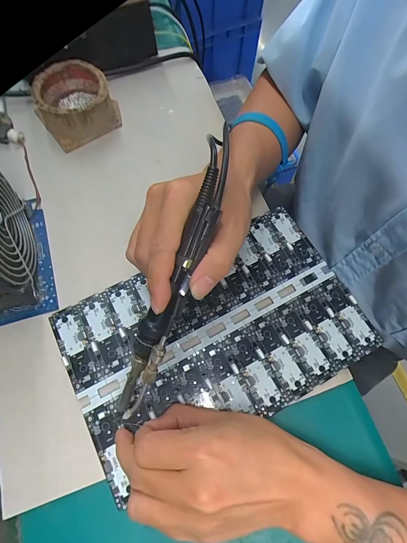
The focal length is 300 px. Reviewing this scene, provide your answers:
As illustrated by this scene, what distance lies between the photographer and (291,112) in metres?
0.36

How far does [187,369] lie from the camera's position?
279 mm

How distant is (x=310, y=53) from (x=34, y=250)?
0.34m

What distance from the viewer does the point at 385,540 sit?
19.5 cm

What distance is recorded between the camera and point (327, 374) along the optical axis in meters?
0.28

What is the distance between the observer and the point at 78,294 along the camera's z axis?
0.998 ft

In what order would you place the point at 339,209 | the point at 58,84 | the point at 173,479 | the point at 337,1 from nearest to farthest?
the point at 173,479, the point at 337,1, the point at 339,209, the point at 58,84

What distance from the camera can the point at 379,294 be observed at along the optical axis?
1.100 ft

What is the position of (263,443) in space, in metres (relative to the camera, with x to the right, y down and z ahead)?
(0.042, 0.119, 0.210)

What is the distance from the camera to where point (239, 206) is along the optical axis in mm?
249

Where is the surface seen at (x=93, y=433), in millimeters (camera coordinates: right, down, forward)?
(-94, 137, 258)

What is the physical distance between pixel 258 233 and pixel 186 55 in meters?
0.30

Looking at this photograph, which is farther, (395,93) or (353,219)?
(353,219)

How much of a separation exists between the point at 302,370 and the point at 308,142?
263 mm

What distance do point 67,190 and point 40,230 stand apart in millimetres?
57

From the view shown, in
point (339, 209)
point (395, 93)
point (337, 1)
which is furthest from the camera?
point (339, 209)

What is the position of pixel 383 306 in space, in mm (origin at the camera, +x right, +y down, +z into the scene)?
(200, 39, 336)

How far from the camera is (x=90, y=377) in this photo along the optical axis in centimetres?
27.4

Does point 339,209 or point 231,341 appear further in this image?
point 339,209

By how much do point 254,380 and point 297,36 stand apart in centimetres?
33.8

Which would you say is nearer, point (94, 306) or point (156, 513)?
point (156, 513)

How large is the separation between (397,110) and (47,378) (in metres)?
0.36

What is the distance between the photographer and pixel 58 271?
0.31 m
